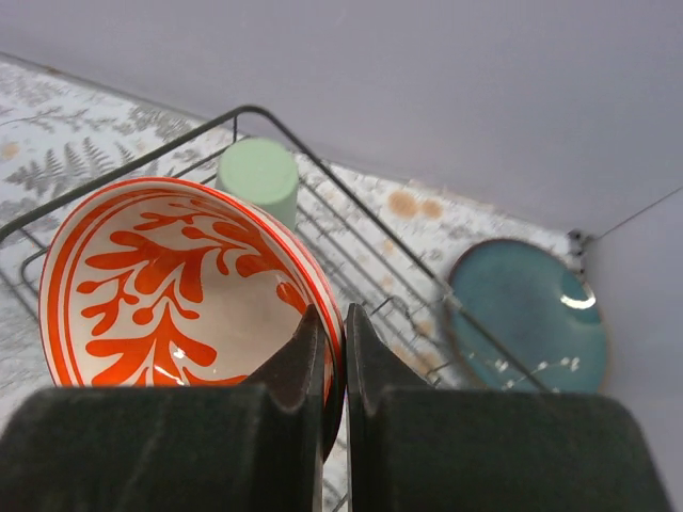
1. Please estimate how far the surface at (562, 344) lies from the surface at (451, 339). (in inches)
5.9
2. Distance of the surface at (244, 283) relative to the surface at (462, 257) (inches)?
14.4
3. I need to know which of the surface at (265, 226) and the surface at (462, 257) is farther from the camera.
surface at (462, 257)
